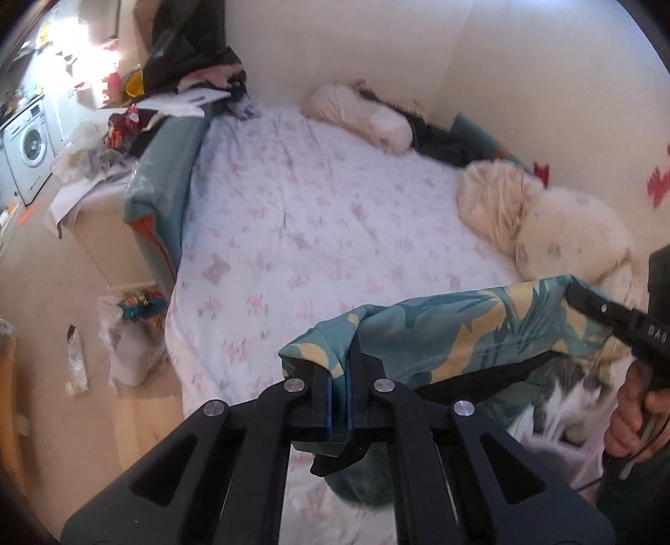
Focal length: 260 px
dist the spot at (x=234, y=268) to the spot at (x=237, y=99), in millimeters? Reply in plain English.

The actual distance between the spot at (x=234, y=268) and the spot at (x=237, y=99) is close to 969 mm.

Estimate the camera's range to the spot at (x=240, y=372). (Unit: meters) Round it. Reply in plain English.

The depth of the spot at (x=240, y=372) is 0.41 m.

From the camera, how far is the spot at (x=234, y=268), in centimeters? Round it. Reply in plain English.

Along the camera's viewing axis, the spot at (x=234, y=268) is 53 cm out.

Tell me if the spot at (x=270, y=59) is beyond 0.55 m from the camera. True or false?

True

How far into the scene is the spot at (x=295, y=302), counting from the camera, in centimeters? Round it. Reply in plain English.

The distance from the camera to the spot at (x=295, y=302) is 52 cm.

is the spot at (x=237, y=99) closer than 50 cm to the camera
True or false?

False

